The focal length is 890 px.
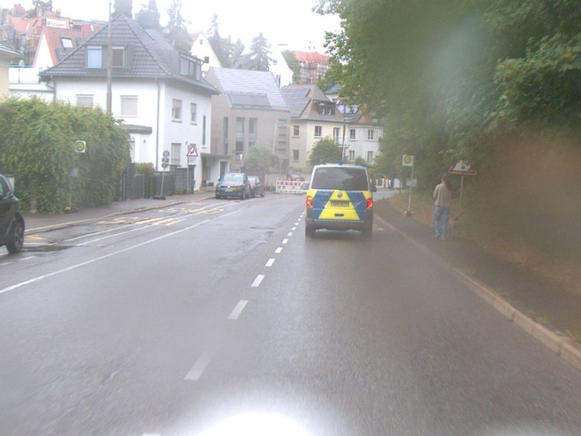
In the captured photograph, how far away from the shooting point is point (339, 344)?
867cm

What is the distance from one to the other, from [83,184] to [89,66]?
27.5 metres

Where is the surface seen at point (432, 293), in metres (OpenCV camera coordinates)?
(2.04, 1.03, 12.75)

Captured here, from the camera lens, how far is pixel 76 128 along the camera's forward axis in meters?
34.0

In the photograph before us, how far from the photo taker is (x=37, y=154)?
31085 millimetres

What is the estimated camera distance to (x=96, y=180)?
37.3 meters

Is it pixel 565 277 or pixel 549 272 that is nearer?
pixel 565 277

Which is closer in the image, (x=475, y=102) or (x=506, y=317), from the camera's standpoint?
(x=506, y=317)

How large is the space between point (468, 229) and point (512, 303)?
13.3m

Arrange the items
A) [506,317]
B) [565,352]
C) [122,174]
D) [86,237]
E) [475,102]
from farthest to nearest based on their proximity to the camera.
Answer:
[122,174] → [86,237] → [475,102] → [506,317] → [565,352]

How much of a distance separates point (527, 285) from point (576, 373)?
5145 millimetres

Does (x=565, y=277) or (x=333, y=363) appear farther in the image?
(x=565, y=277)

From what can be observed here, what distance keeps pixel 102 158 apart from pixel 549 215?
70.7ft

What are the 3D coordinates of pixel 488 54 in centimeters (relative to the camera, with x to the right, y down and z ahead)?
(417, -327, 1846)

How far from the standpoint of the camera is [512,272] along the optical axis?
14266mm

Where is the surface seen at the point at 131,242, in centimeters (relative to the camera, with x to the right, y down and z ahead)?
(-371, 55, 2116)

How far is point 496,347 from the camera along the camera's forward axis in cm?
852

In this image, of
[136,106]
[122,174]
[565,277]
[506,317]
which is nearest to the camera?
[506,317]

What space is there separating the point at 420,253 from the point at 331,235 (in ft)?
18.6

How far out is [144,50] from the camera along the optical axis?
200 feet

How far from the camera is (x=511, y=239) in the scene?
61.6 ft

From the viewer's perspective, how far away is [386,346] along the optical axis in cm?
851

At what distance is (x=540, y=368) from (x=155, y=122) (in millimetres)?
54461
